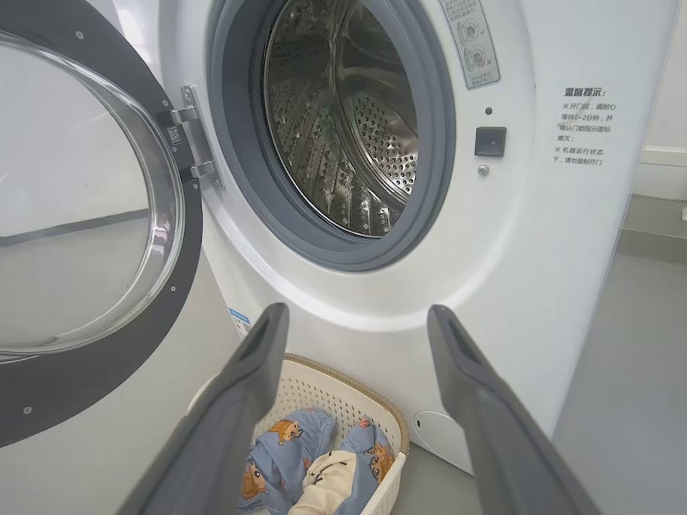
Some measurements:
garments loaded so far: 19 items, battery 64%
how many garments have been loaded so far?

19 items

How distant is the drum at pixel (340, 122) from the basket at pixel (319, 373)? In cm, please.

I'd say 52.0 cm.

Depth of the point at (556, 216) from the viewer? In cm, please.

25.3 cm.

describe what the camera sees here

A gripper's two dark fingers are in front of an open white front-loading washing machine, with a cream basket of blue and cream fabric on the floor below.

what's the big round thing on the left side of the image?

the open washing machine door

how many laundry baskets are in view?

There is one laundry basket.

Find the depth of the drum at pixel (340, 122). In cm, please.

76.6 cm from the camera.

